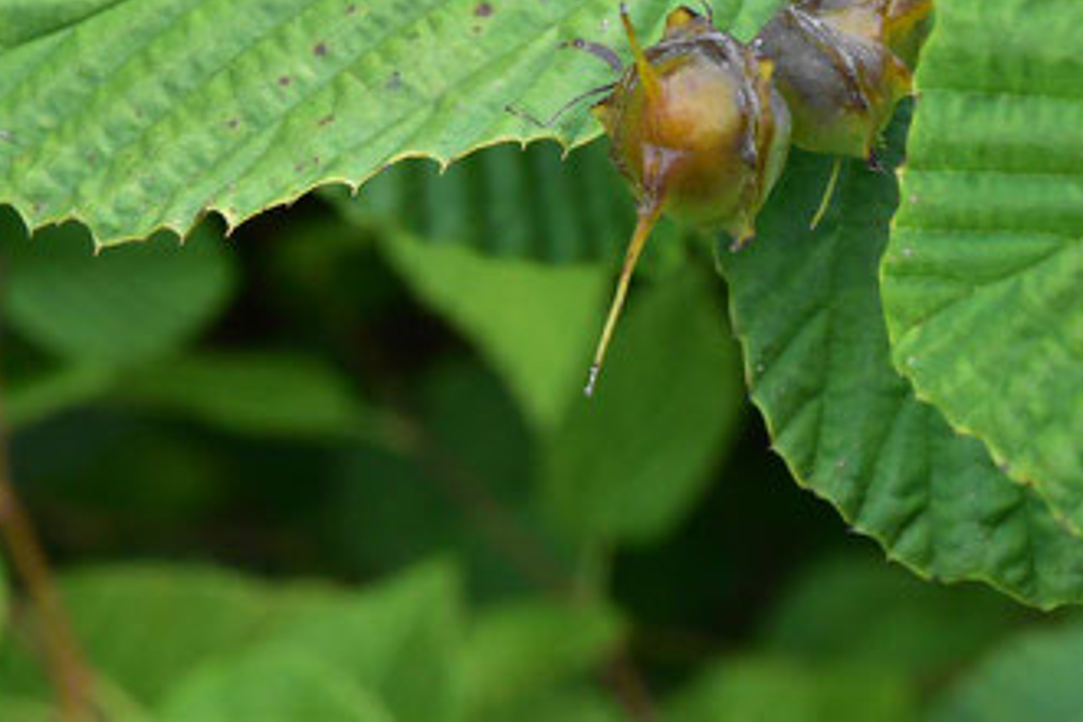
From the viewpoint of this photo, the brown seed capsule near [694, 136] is 13 cm away.
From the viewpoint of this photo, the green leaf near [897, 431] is 14 cm away.
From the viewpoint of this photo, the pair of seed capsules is 13 cm away.
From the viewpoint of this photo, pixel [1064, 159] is 13 cm away.
